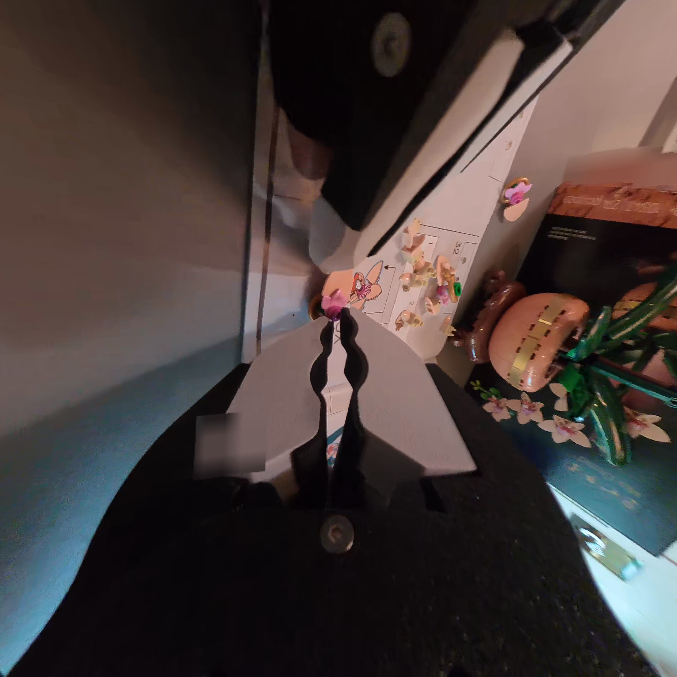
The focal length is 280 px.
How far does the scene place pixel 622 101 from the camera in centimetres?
25.7

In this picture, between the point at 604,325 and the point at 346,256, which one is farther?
the point at 604,325

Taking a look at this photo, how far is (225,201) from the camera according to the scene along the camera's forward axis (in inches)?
3.83

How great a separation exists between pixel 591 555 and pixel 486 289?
5288 mm

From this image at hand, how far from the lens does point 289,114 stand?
6.5 centimetres

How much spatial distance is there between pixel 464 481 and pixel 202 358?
103 millimetres

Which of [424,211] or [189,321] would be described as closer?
[189,321]

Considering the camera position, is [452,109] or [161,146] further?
[161,146]

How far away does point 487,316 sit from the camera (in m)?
0.227

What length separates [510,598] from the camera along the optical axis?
0.043 meters

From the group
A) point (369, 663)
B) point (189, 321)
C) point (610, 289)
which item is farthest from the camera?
point (610, 289)

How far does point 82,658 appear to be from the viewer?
37 millimetres

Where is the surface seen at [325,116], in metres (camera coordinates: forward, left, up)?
(0.060, 0.003, 0.047)

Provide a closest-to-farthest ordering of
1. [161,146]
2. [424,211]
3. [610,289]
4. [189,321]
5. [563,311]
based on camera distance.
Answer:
[161,146], [189,321], [424,211], [563,311], [610,289]

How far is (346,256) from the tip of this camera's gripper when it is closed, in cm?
5.3

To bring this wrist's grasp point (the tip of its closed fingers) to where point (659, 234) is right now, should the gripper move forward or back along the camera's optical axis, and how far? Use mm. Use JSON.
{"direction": "forward", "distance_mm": 67}

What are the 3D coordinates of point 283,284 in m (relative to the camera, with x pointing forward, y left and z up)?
(0.125, 0.024, 0.024)

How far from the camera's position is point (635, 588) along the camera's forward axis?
322.0 cm

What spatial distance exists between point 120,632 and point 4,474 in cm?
9.5

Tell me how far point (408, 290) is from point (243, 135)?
0.123m

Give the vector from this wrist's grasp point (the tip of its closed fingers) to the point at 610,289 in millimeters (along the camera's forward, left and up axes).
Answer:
(90, -225, 30)

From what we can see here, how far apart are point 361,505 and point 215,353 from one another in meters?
0.151

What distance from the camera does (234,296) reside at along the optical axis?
114 millimetres

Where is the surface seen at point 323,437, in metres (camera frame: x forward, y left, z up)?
(0.075, 0.004, -0.026)

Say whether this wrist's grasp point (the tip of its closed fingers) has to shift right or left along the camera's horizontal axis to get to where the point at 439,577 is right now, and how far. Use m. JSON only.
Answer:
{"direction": "right", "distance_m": 0.017}

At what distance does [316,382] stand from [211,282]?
0.178 ft

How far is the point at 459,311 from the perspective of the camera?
0.798 feet
